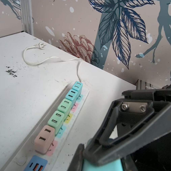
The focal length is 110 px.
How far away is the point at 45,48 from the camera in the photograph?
0.64 metres

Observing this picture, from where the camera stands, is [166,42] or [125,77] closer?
[166,42]

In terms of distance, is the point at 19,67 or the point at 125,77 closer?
the point at 19,67

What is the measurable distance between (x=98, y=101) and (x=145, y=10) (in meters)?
0.40

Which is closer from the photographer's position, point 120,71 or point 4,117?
point 4,117

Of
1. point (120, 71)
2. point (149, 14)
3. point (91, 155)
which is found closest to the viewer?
point (91, 155)

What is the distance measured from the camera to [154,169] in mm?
111

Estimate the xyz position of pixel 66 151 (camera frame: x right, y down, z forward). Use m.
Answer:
(-0.046, 0.161, 0.311)

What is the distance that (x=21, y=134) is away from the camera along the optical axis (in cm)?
32.6

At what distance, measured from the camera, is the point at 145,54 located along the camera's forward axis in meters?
0.54

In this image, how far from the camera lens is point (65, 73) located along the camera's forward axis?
0.53 m

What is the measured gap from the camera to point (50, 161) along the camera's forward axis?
0.27 meters

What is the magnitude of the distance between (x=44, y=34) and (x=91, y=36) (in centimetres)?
31.7

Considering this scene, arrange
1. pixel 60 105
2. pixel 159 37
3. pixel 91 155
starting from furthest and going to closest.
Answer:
pixel 159 37
pixel 60 105
pixel 91 155

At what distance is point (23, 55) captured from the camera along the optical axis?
55.4cm

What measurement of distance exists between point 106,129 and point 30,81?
430 mm

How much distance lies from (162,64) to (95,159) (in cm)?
62.0

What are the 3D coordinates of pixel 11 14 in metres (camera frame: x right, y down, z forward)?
(-0.379, -0.345, 0.654)

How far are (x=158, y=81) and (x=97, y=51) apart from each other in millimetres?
378

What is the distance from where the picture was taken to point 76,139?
0.34 metres

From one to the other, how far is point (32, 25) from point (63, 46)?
222 mm

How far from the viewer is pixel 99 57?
2.177 feet

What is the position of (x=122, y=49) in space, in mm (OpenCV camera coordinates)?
(195, -177, 574)
